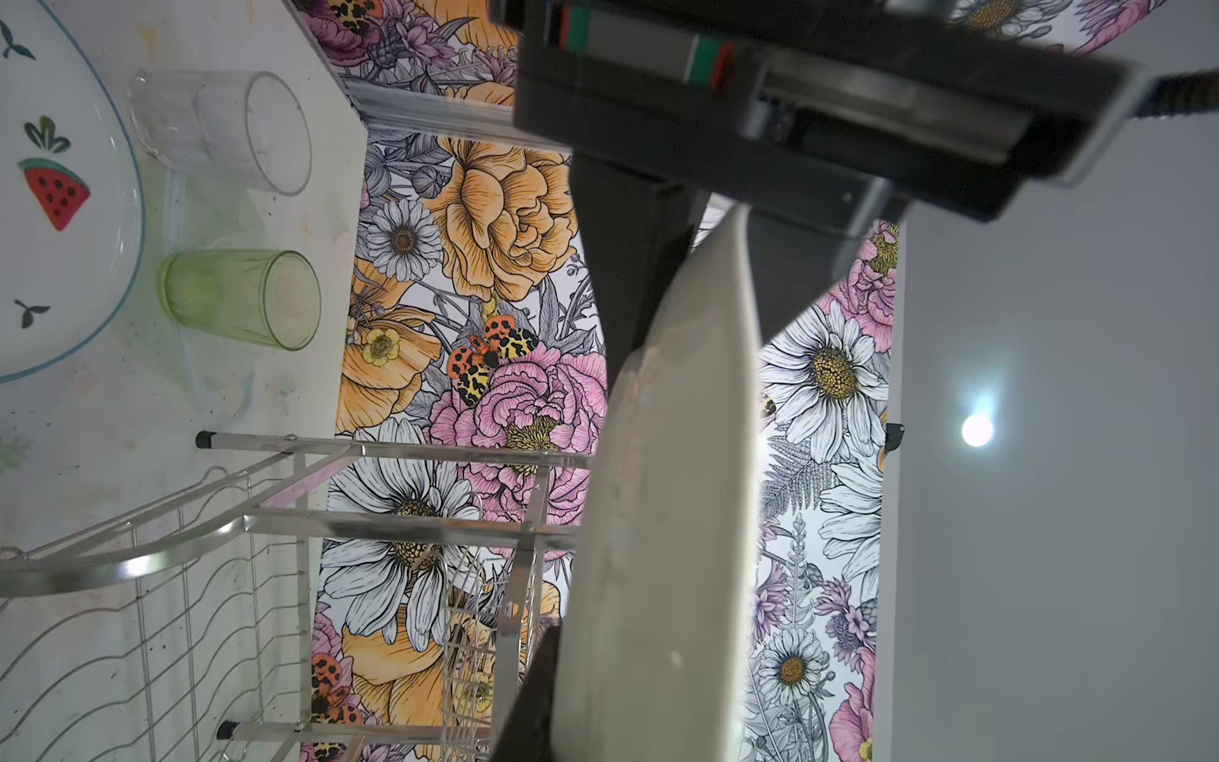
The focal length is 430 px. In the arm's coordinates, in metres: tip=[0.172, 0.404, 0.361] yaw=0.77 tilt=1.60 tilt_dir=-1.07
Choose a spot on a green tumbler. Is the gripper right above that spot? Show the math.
Green tumbler: at (243, 297)
Spot straight below the gripper: left of the picture
Offset right in the picture ~ -0.105 m, after correcting for the viewing angle (in raw pixels, the point is right of the landing spot)
Offset up in the picture ~ -0.277 m
Picture right, in the arm's axes = (cos(yaw), sin(yaw)) = (cos(0.77), sin(0.77)) = (0.718, 0.696)
Picture up, in the arm's axes = (-sin(yaw), cos(yaw)) = (-0.696, 0.718)
Move = offset right * picture right + offset up * picture up = -0.105 * (0.718, 0.696) + (-0.277) * (-0.696, 0.718) = (0.117, -0.272) m
Goal = tip + move = (0.172, 0.404) + (0.117, -0.272) = (0.289, 0.132) m
Distance to move = sqrt(0.117**2 + (-0.272)**2) = 0.296 m
Lined up (within 0.02 m)? 0.296 >= 0.02, so no
